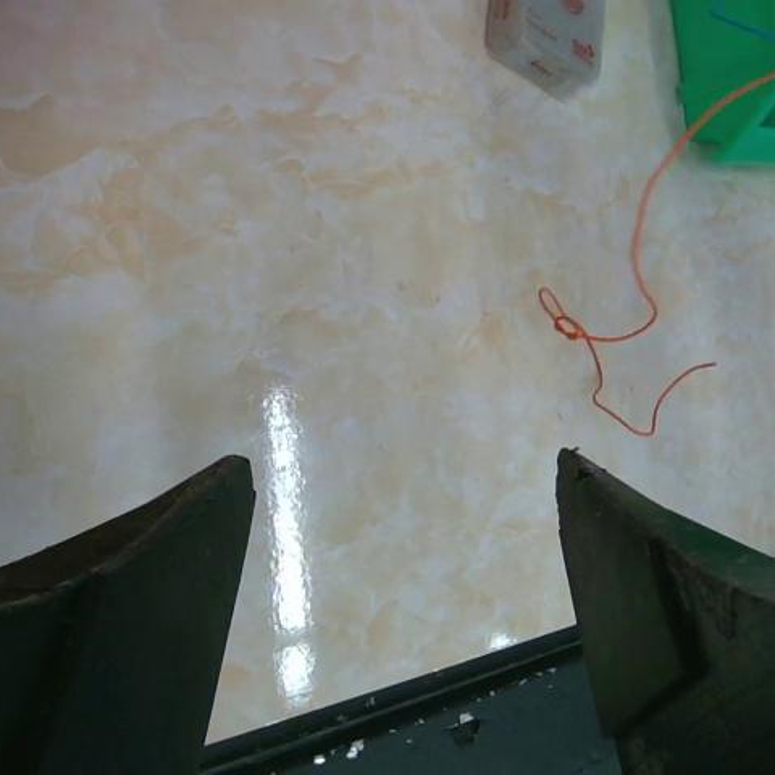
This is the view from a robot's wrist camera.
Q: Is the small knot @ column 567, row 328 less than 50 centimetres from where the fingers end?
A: Yes.
